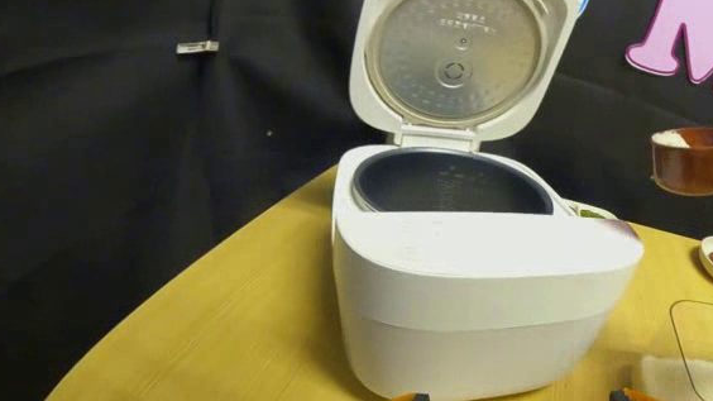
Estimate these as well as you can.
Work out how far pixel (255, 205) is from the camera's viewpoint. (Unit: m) 0.983 m.
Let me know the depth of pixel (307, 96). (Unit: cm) 86.5 cm.
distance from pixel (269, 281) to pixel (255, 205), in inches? 21.9 in.
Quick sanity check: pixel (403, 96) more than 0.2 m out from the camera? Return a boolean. True
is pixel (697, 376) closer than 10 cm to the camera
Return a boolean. False
